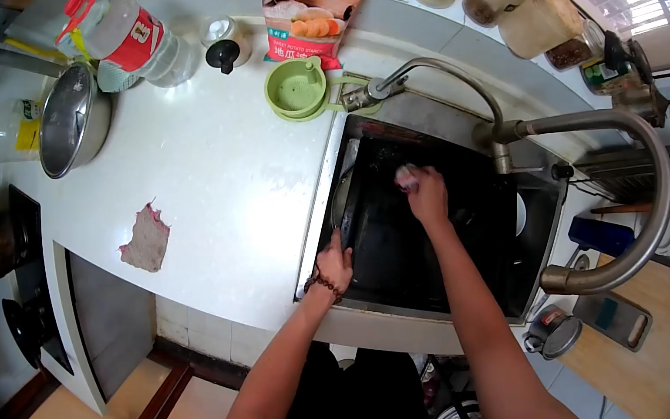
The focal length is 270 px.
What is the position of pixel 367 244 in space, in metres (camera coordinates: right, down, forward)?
(0.074, 0.080, 0.602)

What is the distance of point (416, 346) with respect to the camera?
1.700 ft

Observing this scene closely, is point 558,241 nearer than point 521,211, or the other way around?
point 558,241

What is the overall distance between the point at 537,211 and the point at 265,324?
729mm

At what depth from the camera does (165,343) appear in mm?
1353

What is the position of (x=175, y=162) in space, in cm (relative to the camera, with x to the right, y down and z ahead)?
(-32.6, -9.8, 46.9)

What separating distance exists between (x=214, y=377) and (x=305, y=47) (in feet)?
5.649

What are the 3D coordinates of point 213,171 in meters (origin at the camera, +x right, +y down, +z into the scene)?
(-0.232, -0.074, 0.473)

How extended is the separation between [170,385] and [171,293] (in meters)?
1.159

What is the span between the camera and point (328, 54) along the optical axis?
0.404 meters

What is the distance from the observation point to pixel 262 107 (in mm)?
457

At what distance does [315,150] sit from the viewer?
46.6 cm

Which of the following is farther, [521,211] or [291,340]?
[521,211]

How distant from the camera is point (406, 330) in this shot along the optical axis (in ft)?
1.687

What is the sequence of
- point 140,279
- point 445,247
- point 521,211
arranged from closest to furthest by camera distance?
1. point 445,247
2. point 140,279
3. point 521,211

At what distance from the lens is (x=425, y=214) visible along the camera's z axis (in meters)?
0.480

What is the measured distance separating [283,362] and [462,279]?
0.305m

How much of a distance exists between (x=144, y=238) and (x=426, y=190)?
60.0 centimetres

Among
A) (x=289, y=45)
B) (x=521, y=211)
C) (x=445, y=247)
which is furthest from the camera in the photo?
(x=521, y=211)

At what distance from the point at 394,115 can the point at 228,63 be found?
30.4cm

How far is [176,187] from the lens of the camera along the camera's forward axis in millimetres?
473

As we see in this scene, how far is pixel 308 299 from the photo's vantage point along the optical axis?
434 millimetres
